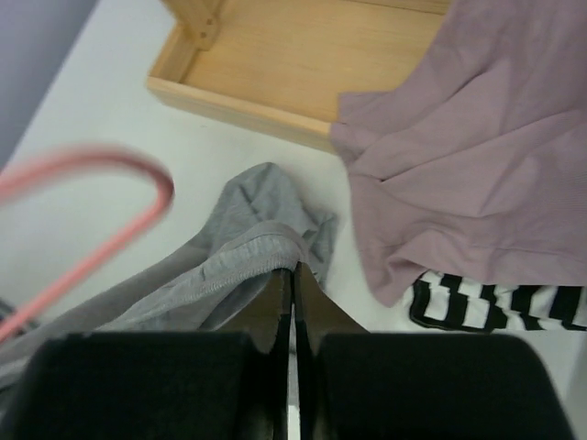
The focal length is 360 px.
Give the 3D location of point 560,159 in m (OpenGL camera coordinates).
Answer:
(0.178, 0.044, -0.240)

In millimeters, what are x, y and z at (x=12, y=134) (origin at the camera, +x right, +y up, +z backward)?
(-488, 154, -609)

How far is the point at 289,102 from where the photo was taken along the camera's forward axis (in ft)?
1.58

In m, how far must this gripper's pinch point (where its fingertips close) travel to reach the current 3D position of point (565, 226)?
0.21

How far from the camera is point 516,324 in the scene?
339 mm

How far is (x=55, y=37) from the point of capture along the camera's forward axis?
0.62m

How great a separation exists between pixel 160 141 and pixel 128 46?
0.20 metres

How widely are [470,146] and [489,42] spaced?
9.6 cm

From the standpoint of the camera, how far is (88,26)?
2.034 feet

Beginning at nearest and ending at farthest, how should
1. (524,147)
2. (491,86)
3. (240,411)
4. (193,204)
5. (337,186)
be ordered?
(240,411), (524,147), (491,86), (337,186), (193,204)

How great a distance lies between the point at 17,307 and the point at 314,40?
566 millimetres

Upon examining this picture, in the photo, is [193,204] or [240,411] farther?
[193,204]

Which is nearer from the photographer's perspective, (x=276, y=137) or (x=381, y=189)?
(x=381, y=189)

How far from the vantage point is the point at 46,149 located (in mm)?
570

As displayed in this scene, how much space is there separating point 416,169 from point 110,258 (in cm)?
41.1

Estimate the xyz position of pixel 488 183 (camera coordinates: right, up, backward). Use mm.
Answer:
(174, 37, -325)

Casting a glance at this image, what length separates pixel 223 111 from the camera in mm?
465

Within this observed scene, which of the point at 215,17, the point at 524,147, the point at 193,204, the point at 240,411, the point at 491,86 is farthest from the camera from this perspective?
the point at 215,17

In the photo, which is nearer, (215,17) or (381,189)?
(381,189)

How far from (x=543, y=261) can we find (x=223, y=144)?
390 mm

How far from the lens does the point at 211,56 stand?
1.746 feet

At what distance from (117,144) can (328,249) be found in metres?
0.36

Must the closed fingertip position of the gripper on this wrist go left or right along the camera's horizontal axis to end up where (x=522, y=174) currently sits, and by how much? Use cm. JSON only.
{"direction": "right", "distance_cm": 18.2}

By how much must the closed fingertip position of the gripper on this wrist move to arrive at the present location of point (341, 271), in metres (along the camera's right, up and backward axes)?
(0.053, -0.035, -0.264)

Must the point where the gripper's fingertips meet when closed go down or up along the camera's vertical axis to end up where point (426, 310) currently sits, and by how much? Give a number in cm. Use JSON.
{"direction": "down", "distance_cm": 6.9}

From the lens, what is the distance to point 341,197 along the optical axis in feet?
1.43

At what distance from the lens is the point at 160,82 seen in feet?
1.58
